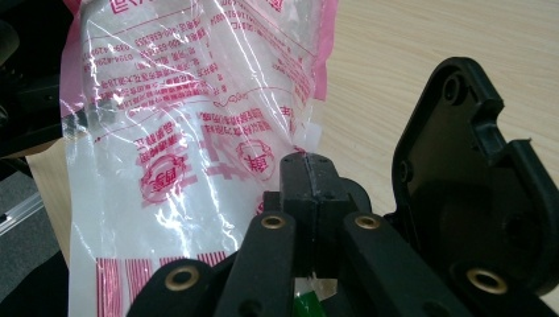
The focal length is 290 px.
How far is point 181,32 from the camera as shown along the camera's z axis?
16.3 centimetres

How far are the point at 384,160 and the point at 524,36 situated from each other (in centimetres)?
23.6

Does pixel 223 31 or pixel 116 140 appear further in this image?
pixel 223 31

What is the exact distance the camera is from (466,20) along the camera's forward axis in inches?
13.96

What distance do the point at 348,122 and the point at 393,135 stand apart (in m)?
0.045

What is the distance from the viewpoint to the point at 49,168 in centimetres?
33.5

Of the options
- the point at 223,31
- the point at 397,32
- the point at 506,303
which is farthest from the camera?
the point at 397,32

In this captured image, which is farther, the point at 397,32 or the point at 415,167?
the point at 397,32

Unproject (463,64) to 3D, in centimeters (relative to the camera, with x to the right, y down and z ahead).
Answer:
(5.5, -2.8, 8.5)

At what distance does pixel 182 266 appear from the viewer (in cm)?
6.1

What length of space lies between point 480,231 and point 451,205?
0.088 feet

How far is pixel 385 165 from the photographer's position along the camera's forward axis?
254 mm

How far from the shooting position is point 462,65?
85 millimetres

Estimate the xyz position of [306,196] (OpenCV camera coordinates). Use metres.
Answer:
(0.008, 0.011, 0.085)

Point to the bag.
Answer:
[185,132]

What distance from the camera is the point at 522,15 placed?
34.1 cm

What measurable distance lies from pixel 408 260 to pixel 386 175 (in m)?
0.202

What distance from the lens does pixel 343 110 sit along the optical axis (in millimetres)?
302
